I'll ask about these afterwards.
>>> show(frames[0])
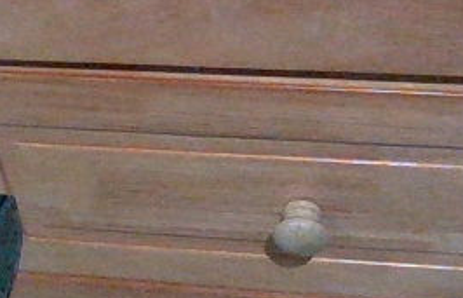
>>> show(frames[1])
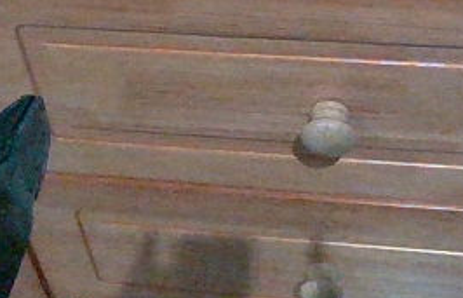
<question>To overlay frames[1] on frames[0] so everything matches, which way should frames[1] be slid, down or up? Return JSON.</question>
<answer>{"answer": "down"}</answer>
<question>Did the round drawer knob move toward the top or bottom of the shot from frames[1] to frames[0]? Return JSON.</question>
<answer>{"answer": "bottom"}</answer>
